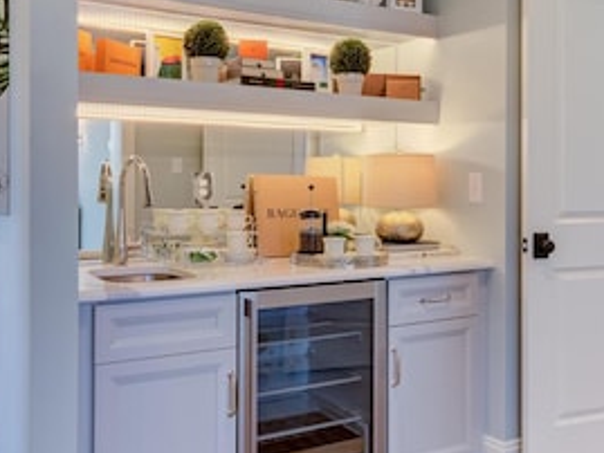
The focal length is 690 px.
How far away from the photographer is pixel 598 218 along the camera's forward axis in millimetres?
2740

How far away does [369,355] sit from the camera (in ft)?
8.25

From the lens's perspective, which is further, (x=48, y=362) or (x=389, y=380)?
(x=389, y=380)

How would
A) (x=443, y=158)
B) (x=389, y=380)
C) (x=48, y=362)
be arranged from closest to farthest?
1. (x=48, y=362)
2. (x=389, y=380)
3. (x=443, y=158)

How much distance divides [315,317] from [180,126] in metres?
0.93

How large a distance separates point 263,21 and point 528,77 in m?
1.05

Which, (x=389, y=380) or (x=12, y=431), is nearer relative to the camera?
(x=12, y=431)

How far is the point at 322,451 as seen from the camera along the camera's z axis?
2474 millimetres

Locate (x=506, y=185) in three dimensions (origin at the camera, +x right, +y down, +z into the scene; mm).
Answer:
(815, -167, 2701)

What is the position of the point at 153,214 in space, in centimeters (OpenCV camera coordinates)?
(-56, -5, 266)

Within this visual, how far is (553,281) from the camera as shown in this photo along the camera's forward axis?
105 inches

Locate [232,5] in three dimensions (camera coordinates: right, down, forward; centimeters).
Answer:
(-25, -83, 255)

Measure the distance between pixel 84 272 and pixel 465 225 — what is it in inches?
60.7

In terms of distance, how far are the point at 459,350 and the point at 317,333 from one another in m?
0.61

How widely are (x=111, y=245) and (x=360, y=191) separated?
1119mm

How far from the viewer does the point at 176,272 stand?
93.8 inches

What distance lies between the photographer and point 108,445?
6.64 feet

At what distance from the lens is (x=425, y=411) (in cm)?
265

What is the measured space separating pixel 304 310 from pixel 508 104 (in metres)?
1.15

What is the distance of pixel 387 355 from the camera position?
252 centimetres

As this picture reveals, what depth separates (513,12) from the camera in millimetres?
2664

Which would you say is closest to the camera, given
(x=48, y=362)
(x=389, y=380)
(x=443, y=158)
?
(x=48, y=362)
